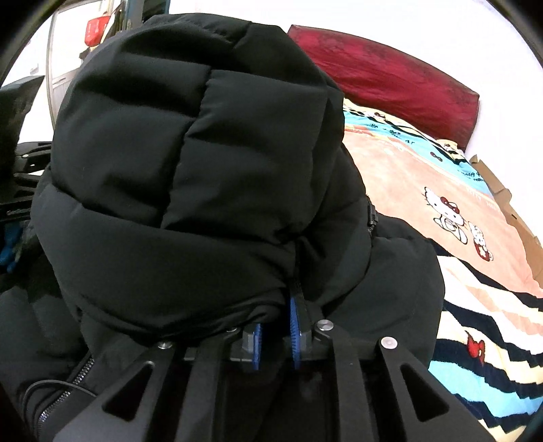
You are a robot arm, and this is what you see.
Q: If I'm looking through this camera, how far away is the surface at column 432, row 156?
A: Approximately 28.3 in.
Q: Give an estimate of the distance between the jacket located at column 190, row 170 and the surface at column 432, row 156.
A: Approximately 41.1 in.
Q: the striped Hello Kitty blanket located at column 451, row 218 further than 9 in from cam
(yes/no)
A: Yes.
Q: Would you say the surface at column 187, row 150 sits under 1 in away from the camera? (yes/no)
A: No.
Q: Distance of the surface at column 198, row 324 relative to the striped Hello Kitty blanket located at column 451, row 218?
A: Approximately 22.6 in.
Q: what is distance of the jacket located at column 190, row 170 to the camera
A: Approximately 2.4 in.
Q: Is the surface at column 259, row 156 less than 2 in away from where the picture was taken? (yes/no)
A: No.
